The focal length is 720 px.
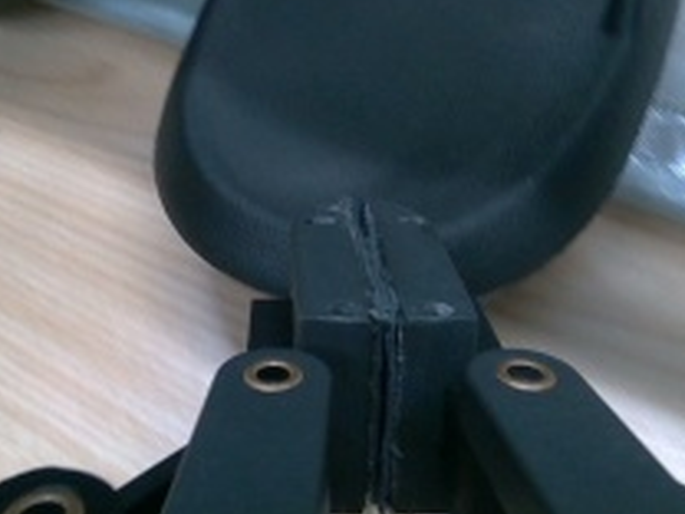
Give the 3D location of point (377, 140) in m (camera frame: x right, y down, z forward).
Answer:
(0.006, -0.020, 0.123)

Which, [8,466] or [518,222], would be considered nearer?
[518,222]

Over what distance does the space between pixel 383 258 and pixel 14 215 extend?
0.381 feet

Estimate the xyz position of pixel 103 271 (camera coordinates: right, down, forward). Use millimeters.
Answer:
(-54, 3, 159)

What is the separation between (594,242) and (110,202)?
0.110 metres

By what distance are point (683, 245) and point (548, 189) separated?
0.062 metres

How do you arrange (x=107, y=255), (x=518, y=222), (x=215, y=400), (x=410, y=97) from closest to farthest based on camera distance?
(x=215, y=400) → (x=518, y=222) → (x=410, y=97) → (x=107, y=255)

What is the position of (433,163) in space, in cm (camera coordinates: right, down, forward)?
(1.4, -1.5, 11.7)

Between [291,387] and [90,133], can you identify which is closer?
[291,387]

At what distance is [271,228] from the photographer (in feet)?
0.362

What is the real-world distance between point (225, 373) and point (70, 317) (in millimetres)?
95

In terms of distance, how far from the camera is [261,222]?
111 millimetres

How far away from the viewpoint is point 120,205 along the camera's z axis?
6.60 inches

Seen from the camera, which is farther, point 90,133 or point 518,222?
point 90,133

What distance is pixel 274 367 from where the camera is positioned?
2.92 inches

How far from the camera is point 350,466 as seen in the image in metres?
0.081

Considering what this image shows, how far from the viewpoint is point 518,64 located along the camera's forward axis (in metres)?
0.130

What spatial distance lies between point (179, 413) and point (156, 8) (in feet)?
0.364

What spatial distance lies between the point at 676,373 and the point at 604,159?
5.1cm

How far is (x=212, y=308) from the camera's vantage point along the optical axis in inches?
6.04

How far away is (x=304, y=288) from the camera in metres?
0.084

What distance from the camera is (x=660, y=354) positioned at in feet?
0.467

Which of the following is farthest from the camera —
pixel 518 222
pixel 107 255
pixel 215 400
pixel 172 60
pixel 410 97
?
pixel 172 60
